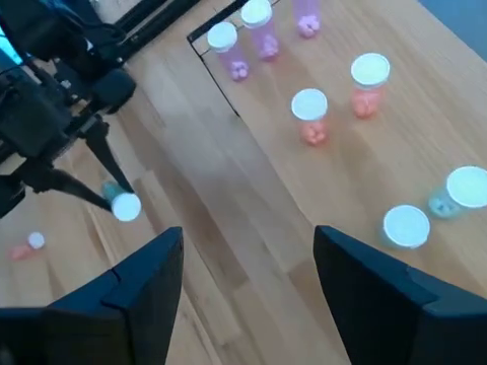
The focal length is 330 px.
Query: Relative to the hand, does the orange bottle seen at (370, 66) fall on the left or right? Reply in plain English.
Result: Right, no doubt.
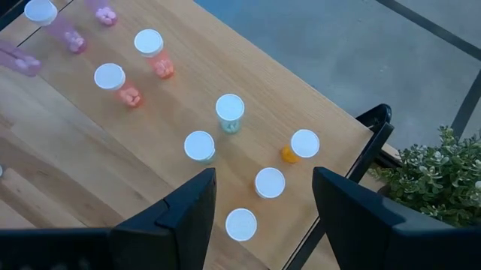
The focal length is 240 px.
Query: Relative to the hand, does the white cap seen at (241, 222) fall on the left or right? Reply in plain English.
Result: Left, no doubt.
